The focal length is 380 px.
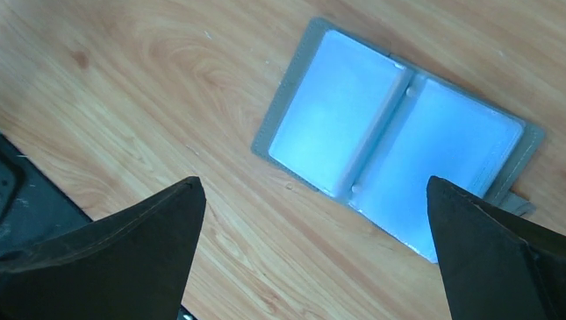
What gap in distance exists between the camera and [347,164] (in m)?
0.242

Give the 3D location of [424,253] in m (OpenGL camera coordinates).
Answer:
(0.085, -0.057, -0.223)

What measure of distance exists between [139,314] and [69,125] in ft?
0.973

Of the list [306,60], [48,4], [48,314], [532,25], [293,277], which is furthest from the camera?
[48,4]

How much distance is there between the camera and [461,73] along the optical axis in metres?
0.218

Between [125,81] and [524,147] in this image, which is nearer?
[524,147]

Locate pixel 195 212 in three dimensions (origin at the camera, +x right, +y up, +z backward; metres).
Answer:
(-0.032, -0.019, -0.143)

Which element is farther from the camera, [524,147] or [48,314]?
[524,147]

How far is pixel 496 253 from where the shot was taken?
8.7 cm

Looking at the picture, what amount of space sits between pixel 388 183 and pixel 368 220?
1.28 inches

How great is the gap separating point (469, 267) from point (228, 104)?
213mm

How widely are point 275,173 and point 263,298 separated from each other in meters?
0.099

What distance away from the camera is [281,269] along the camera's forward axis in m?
0.286

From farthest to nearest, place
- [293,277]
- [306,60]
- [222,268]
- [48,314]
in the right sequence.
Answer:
[222,268], [293,277], [306,60], [48,314]

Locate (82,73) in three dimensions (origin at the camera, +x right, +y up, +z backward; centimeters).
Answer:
(-17.1, 7.5, -33.2)

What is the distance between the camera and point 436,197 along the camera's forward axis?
0.430 feet

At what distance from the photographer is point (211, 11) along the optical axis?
27.6cm

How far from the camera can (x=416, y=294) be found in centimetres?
24.9

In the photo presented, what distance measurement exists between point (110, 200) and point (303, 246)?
179mm

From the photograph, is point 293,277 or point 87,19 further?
point 87,19

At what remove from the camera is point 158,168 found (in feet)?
1.037

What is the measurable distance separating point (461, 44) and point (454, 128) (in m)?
0.052

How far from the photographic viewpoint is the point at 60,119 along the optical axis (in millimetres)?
350
